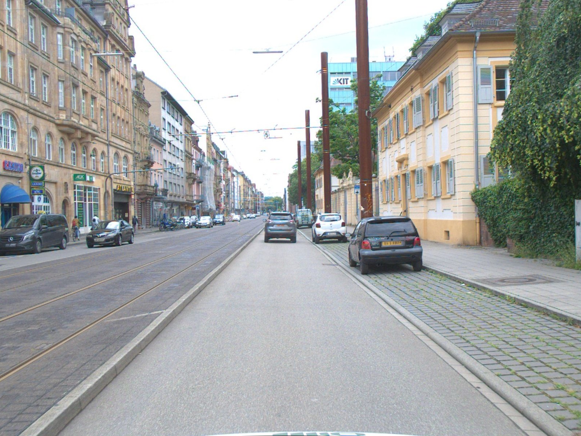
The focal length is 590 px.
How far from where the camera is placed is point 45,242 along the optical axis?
29.0 metres

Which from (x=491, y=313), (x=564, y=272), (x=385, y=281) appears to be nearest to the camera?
(x=491, y=313)

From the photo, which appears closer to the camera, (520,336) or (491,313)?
(520,336)

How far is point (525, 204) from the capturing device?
632 inches

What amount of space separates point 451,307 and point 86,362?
5702mm

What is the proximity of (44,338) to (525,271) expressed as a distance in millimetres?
9661

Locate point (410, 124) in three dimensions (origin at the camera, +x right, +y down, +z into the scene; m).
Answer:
(5.93, -4.43, 29.07)

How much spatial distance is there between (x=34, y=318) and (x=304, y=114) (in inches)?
2401

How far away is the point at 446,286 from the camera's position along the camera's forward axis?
1175 cm

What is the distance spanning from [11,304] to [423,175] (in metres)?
20.5

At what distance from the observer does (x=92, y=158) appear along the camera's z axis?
53359 millimetres

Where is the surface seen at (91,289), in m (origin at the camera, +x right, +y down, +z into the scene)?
(-4.02, 1.36, 11.82)

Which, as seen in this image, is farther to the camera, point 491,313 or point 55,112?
point 55,112

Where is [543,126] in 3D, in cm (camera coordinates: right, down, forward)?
(506, -174, 1177)

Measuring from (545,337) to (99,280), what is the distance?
982 centimetres

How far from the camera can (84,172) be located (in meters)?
49.7

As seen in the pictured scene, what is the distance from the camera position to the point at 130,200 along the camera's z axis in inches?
2578

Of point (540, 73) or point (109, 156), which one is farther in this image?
point (109, 156)

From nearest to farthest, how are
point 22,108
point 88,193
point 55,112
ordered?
point 22,108, point 55,112, point 88,193

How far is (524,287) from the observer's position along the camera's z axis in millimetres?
10172

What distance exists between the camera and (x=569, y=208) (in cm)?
1384

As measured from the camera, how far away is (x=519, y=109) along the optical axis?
42.9 ft

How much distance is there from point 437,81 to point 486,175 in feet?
16.5
